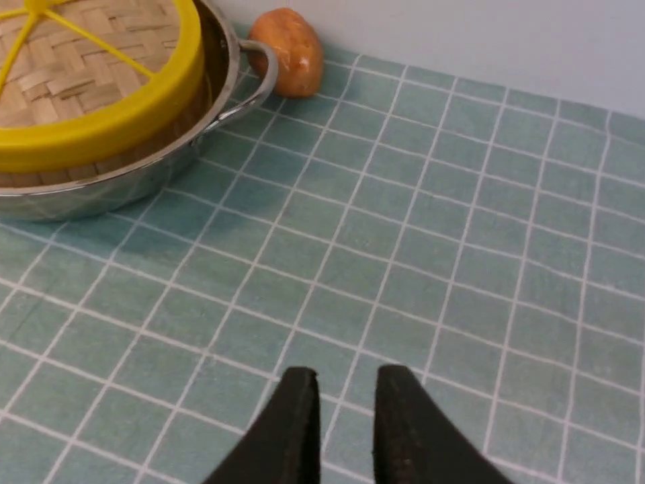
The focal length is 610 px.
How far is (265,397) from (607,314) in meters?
0.256

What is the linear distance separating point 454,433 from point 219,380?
330 mm

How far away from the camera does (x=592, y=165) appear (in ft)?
1.755

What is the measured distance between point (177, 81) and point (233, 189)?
0.099 meters

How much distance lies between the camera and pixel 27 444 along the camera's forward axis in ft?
1.207

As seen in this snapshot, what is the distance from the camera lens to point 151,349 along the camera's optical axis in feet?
1.346

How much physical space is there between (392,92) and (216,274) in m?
0.253

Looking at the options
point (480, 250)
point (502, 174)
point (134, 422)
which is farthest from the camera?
point (502, 174)

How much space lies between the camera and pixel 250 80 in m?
0.575

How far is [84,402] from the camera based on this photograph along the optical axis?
0.386m

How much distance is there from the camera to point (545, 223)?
49.4 cm

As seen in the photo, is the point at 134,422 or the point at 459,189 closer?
the point at 134,422

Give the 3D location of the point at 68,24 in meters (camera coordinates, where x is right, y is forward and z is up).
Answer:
(-0.179, 0.437, 0.153)

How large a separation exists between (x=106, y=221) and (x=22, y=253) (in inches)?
2.44

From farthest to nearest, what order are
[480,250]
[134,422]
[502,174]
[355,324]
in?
1. [502,174]
2. [480,250]
3. [355,324]
4. [134,422]

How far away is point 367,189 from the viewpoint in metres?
0.506

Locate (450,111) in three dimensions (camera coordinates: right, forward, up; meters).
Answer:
(0.118, 0.564, 0.120)

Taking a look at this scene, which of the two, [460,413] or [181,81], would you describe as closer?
[460,413]

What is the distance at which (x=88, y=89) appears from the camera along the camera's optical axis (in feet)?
1.367

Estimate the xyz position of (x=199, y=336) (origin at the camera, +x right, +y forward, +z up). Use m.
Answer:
(-0.084, 0.418, -0.065)

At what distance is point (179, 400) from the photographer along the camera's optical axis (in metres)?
0.391

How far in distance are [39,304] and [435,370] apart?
276 mm
